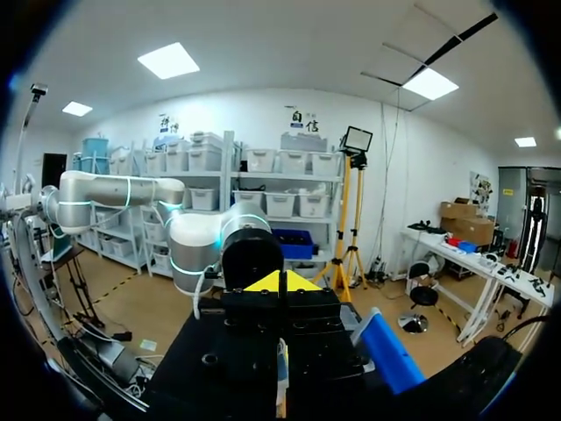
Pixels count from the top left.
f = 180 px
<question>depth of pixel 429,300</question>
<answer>1.12 m</answer>
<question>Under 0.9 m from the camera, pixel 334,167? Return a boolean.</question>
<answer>false</answer>
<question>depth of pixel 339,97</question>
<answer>2.21 m</answer>
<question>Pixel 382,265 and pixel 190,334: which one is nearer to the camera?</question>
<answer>pixel 190,334</answer>
